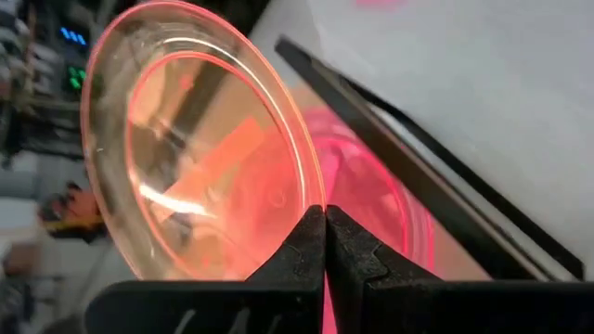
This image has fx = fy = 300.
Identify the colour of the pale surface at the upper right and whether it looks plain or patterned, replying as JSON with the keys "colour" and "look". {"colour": "light grey", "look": "mostly plain"}
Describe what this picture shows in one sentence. A black gripper holds a translucent orange plate upright by its rim, with a bright pink round item and a black rack-like bar behind it and a blurry, cluttered room in the background.
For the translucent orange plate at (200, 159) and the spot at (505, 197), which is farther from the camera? The spot at (505, 197) is deeper.
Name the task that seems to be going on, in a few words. Moving a plate with a gripper
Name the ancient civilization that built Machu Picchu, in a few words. The Inca
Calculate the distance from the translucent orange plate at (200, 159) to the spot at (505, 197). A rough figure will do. Close to 25 cm.
